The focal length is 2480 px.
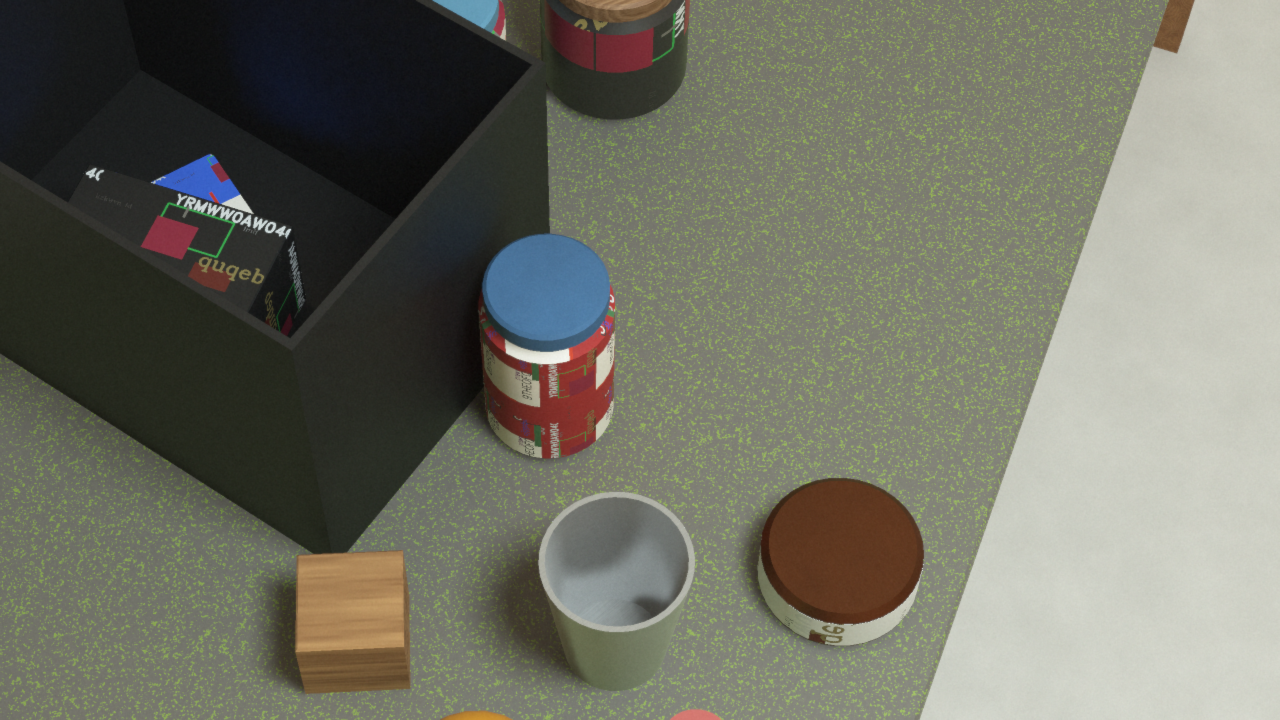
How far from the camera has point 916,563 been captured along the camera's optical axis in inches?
50.46

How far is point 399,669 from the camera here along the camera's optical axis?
49.44 inches

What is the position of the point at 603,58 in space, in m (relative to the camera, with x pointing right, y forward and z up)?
(-0.021, 1.413, 0.172)

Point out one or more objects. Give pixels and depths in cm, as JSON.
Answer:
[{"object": "cup", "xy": [616, 585], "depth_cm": 129.2}, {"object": "can", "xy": [840, 561], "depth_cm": 128.1}]

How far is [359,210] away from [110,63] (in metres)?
0.17

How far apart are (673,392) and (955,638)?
71.5 cm

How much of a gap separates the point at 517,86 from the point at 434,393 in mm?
190

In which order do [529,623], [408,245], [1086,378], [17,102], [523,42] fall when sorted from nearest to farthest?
[408,245]
[529,623]
[17,102]
[523,42]
[1086,378]

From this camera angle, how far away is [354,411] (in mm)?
1227

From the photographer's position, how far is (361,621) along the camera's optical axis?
4.063 feet

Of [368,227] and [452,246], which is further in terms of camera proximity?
[368,227]

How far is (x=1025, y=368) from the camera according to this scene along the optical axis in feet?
4.54

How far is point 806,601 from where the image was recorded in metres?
1.27

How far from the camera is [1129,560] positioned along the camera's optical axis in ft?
6.74

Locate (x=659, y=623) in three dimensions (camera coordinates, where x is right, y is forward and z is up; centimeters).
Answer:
(0.9, 119.9, -12.7)

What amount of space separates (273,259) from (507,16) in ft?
0.88

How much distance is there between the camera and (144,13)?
1420 millimetres

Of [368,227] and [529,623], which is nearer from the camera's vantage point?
[529,623]
